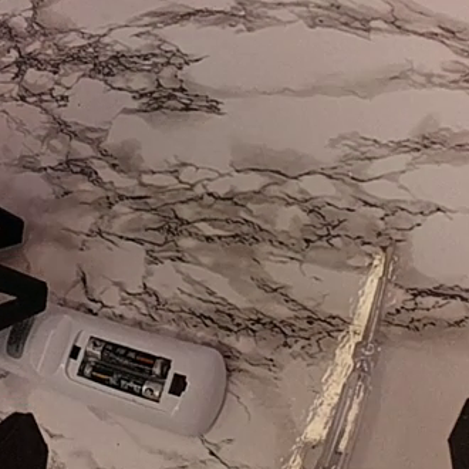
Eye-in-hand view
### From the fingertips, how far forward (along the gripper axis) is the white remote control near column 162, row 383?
roughly 9.2 centimeters

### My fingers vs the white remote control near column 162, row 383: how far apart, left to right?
3.8 centimeters to the left

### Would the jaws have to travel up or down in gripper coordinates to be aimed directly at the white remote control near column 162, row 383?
down

